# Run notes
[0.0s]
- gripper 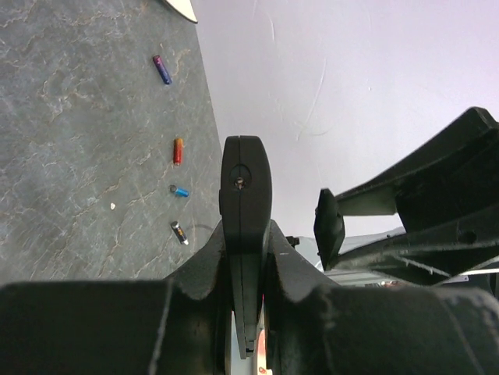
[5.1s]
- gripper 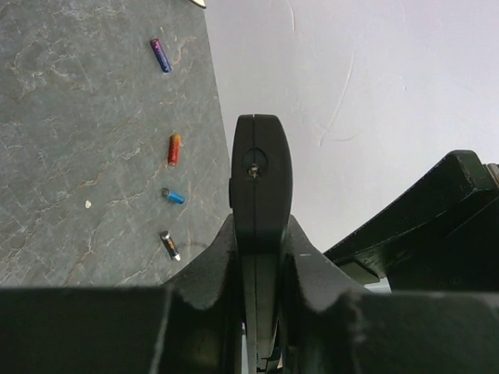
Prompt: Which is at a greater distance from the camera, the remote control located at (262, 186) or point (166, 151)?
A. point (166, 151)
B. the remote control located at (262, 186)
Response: A. point (166, 151)

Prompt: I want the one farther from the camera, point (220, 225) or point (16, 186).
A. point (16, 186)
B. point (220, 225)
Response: B. point (220, 225)

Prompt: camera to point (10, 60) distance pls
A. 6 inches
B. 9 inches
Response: B. 9 inches

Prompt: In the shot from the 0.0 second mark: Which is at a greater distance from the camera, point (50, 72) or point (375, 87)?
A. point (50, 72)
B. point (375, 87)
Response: B. point (375, 87)

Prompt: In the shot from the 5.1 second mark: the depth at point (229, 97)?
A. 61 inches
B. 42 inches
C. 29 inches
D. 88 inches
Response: C. 29 inches

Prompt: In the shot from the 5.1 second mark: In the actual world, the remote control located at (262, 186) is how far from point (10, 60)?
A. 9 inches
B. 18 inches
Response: A. 9 inches

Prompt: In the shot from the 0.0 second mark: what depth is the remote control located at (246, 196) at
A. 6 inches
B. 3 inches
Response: B. 3 inches

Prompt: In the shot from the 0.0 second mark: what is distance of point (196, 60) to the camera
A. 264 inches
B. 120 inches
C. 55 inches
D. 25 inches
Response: D. 25 inches

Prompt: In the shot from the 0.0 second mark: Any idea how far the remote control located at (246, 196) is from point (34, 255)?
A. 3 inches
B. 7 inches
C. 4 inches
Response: B. 7 inches

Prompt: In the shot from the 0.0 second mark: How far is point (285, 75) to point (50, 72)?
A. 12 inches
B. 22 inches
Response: B. 22 inches

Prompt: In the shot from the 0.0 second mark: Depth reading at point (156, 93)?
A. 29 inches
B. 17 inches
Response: B. 17 inches

